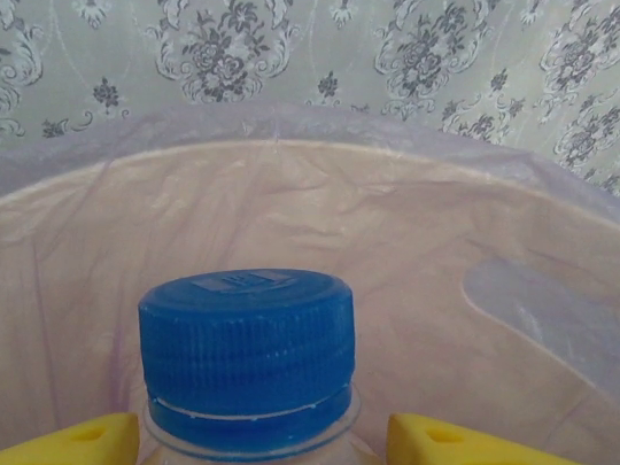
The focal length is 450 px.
Operator: What's the offset between my fingertips and the blue cap, per axis of my own frame? No need to be exact.
Robot: 0 centimetres left, 3 centimetres up and 1 centimetre back, gripper frame.
Operator: From the tips of the fingers, how far is it to the blue-capped bottle? No need to be exact.
Robot: Something like 2 centimetres.
